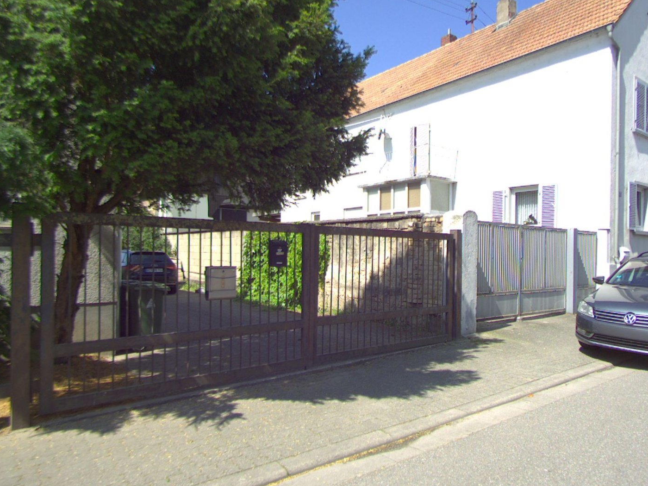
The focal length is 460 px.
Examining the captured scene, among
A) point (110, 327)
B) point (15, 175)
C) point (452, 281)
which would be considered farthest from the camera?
point (452, 281)

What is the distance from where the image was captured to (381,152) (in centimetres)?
1772

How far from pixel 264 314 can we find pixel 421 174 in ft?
23.1

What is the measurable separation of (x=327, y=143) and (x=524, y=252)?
5.77 meters

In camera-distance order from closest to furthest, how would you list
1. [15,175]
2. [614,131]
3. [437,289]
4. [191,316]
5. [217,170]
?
[15,175], [217,170], [437,289], [191,316], [614,131]

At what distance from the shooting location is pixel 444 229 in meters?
7.80

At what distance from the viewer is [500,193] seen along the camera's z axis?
13505mm

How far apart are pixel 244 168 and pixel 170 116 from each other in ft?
2.63

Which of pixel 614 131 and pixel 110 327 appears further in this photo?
pixel 614 131

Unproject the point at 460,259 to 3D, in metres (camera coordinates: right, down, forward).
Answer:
(2.20, 0.25, 7.33)

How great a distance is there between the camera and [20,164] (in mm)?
3142

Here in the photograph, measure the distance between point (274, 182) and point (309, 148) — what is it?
1.61ft

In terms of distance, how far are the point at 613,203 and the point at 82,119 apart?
1168 centimetres

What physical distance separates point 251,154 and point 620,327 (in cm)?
534

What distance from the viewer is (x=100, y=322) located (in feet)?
20.0

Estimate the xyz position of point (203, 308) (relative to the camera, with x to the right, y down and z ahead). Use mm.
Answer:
(-2836, 1489, 10940)

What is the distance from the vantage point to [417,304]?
8.21 metres

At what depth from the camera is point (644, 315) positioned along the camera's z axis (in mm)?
6023

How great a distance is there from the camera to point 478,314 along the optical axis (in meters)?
8.29

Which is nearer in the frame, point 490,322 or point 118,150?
point 118,150

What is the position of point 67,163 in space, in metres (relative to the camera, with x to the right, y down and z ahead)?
(-2.45, -0.74, 4.48)

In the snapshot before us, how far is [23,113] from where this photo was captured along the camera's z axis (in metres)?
3.83

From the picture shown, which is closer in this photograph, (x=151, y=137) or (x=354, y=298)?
(x=151, y=137)
